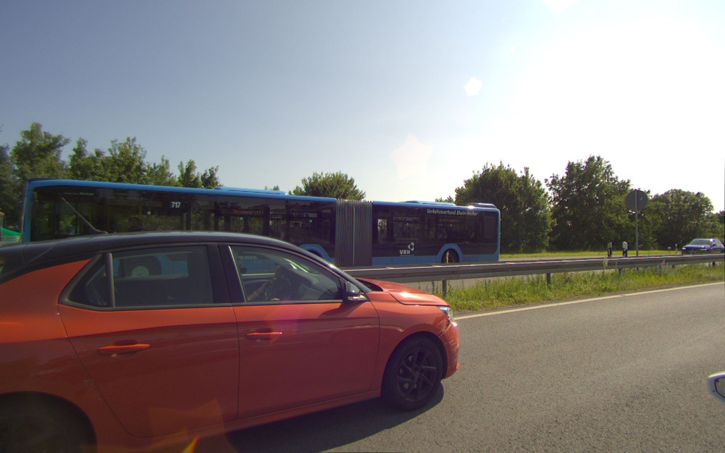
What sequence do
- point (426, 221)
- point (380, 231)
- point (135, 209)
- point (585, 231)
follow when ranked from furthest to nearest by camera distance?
point (585, 231) > point (426, 221) > point (380, 231) > point (135, 209)

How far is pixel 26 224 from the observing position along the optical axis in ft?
46.7

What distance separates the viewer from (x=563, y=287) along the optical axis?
10.1m

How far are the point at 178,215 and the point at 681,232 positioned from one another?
239ft

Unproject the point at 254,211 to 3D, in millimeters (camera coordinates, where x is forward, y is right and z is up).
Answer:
(14790, -4409, 697)

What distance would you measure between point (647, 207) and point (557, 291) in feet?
189

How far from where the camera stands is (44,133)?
19594 millimetres

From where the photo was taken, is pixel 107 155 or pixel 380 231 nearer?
pixel 380 231

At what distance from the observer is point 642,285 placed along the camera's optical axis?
11.5 meters

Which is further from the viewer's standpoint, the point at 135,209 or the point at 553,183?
the point at 553,183

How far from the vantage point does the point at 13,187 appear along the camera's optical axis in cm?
1852

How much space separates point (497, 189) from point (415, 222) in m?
27.7

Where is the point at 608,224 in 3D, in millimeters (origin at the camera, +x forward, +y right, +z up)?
(50836, 33266, 570)

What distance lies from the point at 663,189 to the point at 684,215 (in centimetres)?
505

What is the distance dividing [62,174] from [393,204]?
17537 millimetres

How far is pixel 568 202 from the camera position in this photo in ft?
166

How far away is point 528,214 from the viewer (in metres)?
41.4

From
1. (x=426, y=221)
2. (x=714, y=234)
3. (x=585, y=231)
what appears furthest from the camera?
(x=714, y=234)

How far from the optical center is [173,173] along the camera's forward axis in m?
24.5

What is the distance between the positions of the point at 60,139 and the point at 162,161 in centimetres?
642

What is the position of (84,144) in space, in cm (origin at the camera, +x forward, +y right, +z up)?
(2112, -1595, 466)

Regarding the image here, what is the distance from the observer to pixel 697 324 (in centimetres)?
630

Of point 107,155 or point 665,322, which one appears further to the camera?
point 107,155
